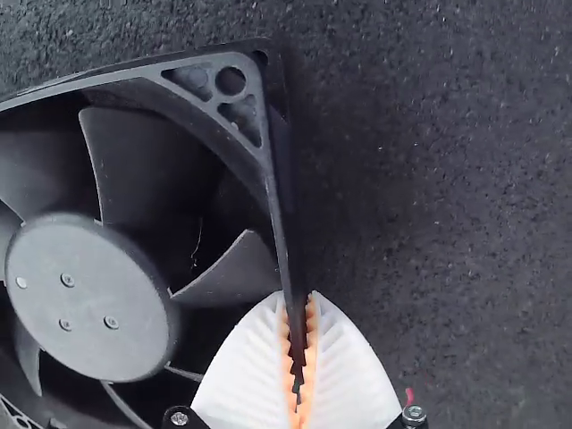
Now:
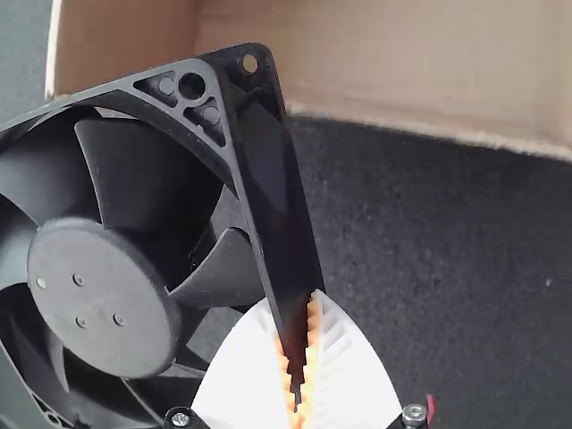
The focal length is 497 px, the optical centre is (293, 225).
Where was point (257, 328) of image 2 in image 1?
moved
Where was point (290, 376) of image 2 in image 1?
moved
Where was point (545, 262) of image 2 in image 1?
out of view
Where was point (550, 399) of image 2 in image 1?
out of view
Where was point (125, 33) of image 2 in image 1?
out of view
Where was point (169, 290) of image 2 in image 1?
moved
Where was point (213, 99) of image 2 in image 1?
moved
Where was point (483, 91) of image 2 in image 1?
out of view
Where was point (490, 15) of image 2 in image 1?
out of view
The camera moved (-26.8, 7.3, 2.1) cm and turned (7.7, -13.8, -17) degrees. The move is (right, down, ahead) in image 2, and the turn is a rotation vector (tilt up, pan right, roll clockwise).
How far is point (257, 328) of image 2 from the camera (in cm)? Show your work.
Same point in image 1: it moved, so can't triangulate
Depth ≈ 12.6 cm
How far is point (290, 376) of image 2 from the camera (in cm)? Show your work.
Same point in image 1: it moved, so can't triangulate
Depth ≈ 11.6 cm
